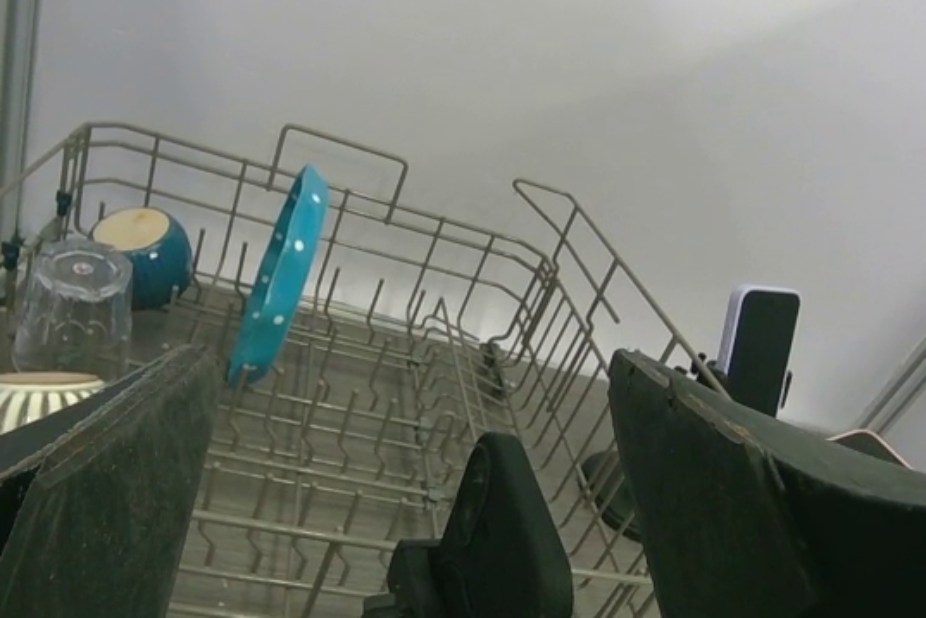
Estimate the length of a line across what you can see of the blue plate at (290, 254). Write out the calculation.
Actual span ≈ 17.2 cm
Edge pixels: (247, 381), (316, 173)
Span in the image = √((316 − 247)² + (381 − 173)²) = 219 px
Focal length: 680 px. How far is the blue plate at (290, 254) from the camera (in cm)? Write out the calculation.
Depth = focal length × actual span / span in the image = 680 × 17.2 / 219 = 53.4 cm
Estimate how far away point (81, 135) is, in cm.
62.4
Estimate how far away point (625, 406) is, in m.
0.14
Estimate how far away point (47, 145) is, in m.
0.70
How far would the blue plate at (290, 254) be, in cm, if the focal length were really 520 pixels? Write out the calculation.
Depth = focal length × actual span / span in the image = 520 × 17.2 / 219 = 40.8 cm
